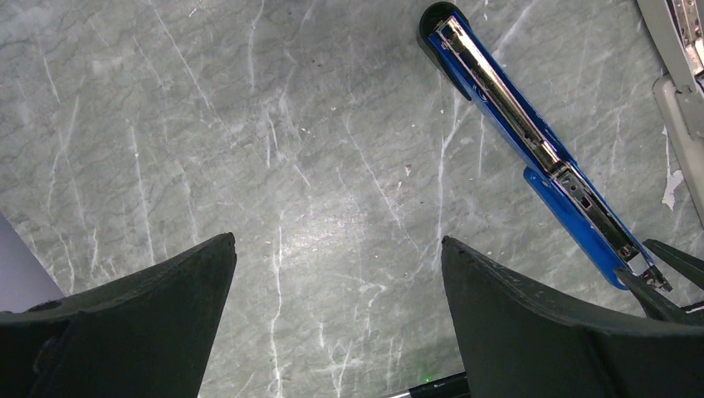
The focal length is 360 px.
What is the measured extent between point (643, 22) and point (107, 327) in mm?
337

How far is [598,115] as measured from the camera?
0.865 ft

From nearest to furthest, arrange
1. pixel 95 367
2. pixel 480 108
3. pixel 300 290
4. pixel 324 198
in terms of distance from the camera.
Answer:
pixel 95 367 < pixel 480 108 < pixel 324 198 < pixel 300 290

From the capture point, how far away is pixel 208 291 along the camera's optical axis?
0.400 ft

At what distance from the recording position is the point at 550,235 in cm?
29.6

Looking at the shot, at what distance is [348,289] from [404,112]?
0.155 metres

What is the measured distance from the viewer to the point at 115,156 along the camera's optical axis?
10.53 inches

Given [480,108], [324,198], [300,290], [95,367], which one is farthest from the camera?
[300,290]

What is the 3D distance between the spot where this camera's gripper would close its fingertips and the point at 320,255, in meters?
0.152

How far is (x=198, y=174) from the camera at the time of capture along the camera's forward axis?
0.273 meters

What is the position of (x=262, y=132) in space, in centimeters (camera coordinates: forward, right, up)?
(26.3, -6.5, 5.1)

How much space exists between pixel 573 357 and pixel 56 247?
14.32 inches

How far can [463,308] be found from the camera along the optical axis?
12.0cm

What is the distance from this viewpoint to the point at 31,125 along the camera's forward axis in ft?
0.849

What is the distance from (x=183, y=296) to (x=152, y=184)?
0.672 ft

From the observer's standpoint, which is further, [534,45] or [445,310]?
[445,310]

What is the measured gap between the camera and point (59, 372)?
0.060 meters

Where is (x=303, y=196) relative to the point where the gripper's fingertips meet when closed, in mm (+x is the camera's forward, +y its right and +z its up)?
(131, -31, 21)

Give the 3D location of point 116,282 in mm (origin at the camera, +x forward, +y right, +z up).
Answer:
(94, -62, -21)

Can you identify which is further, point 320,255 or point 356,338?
point 356,338

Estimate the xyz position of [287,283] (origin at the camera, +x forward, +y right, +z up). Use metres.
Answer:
(0.307, -0.054, -0.071)

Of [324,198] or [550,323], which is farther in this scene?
[324,198]

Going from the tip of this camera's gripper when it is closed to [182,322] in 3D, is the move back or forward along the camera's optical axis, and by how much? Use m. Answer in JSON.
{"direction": "back", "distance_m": 0.046}

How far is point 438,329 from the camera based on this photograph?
1.068 ft

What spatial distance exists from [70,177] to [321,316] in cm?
22.9

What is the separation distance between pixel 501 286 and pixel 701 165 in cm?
29.2

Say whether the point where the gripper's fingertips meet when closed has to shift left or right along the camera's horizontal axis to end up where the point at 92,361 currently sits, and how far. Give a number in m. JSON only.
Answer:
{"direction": "left", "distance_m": 0.043}
